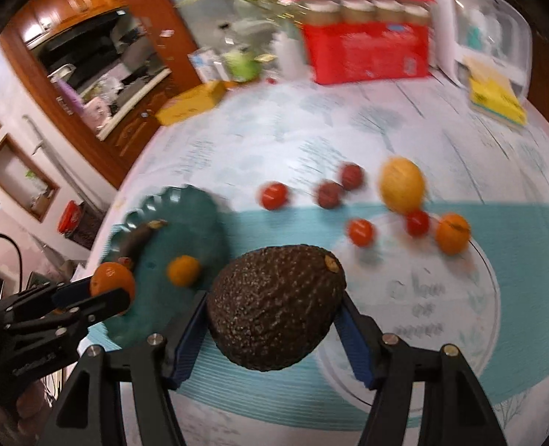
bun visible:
N.
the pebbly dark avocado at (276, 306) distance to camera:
9 cm.
